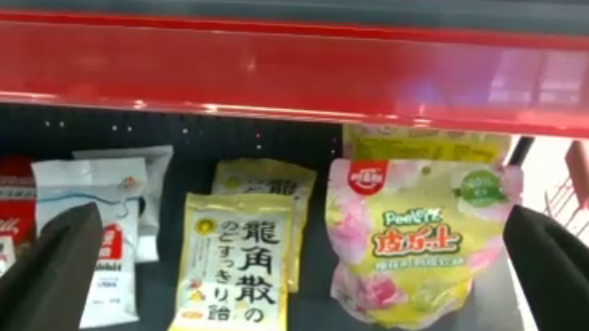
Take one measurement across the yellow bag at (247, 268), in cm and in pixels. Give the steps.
True size ≈ 12.3 cm
Opposite edges: (180, 264), (286, 271)
Apparent size = √((286 - 180)² + (271 - 264)²) = 106 px
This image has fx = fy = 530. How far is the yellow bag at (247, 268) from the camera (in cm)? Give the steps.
Distance from the camera = focal length × true size / apparent size = 530 × 12.3 / 106 = 61.5 cm
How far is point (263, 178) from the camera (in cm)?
67.2
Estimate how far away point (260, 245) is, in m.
0.609
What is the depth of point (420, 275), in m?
0.526
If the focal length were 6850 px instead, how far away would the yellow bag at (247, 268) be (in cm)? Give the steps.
Distance from the camera = focal length × true size / apparent size = 6850 × 12.3 / 106 = 794.9 cm
